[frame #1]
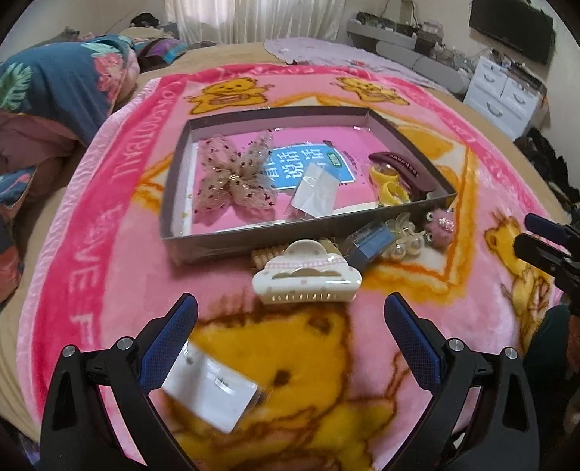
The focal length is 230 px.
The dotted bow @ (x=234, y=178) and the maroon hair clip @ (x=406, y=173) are 0.20 meters apart.
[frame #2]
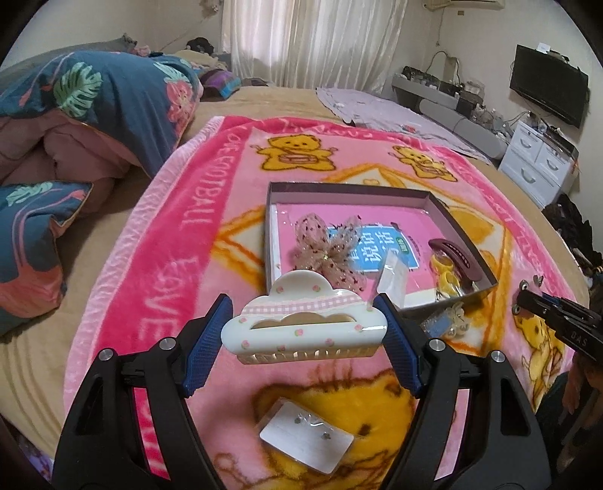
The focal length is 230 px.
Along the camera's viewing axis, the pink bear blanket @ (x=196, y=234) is 0.31 meters out.
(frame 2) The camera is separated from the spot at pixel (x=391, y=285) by 0.25 meters.
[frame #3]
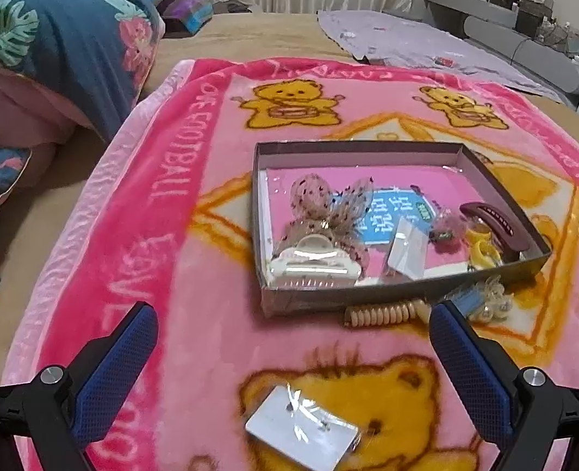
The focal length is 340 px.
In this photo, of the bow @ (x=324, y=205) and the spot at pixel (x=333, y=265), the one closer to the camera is the spot at pixel (x=333, y=265).
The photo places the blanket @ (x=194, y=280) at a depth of 0.30 meters.
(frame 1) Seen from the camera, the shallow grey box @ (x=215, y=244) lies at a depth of 0.17 meters.
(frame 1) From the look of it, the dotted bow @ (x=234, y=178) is 0.22 meters from the camera.
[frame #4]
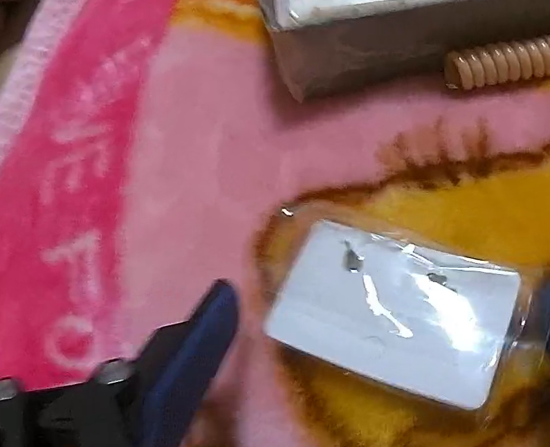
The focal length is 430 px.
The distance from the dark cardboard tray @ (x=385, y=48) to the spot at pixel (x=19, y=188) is 0.21 meters.
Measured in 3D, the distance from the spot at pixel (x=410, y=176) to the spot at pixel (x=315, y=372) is 0.08 meters.
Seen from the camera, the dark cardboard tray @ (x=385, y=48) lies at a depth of 0.16 meters.
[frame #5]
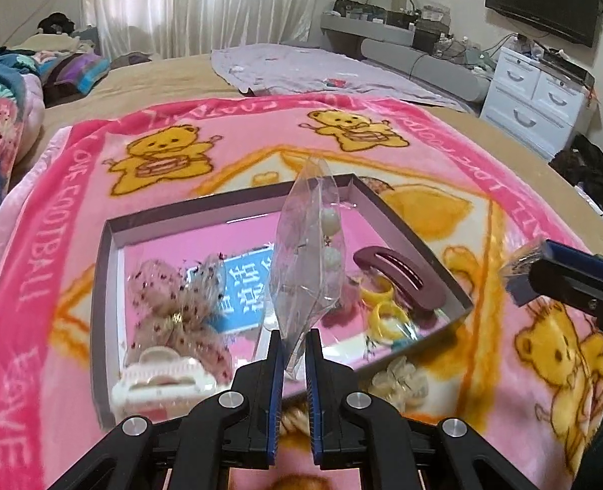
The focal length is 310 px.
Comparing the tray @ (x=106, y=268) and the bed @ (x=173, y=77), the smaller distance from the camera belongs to the tray.
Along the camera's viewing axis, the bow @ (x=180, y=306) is 0.23 meters out.
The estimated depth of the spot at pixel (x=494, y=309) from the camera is 0.29 meters.
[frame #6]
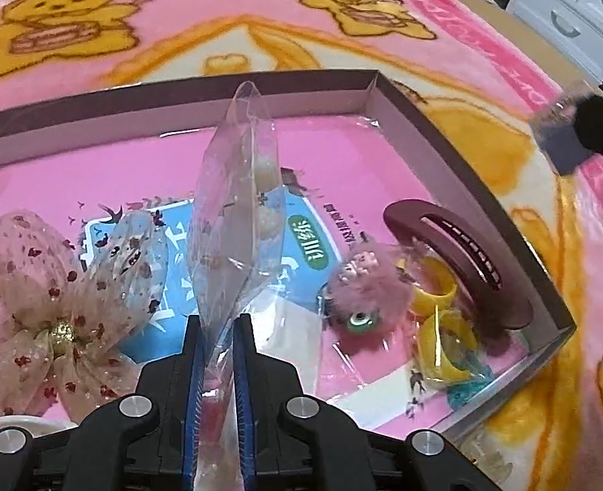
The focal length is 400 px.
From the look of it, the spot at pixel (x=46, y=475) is 0.06 meters from the camera.
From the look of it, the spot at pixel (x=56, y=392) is 0.12 meters from the camera.
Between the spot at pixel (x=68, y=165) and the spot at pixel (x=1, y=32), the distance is 0.24 meters.
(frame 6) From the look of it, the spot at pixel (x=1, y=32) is 0.28 meters from the camera.
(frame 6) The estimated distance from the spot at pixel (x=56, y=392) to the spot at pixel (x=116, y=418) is 0.08 meters.
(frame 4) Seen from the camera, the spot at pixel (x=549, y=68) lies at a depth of 0.14 meters.
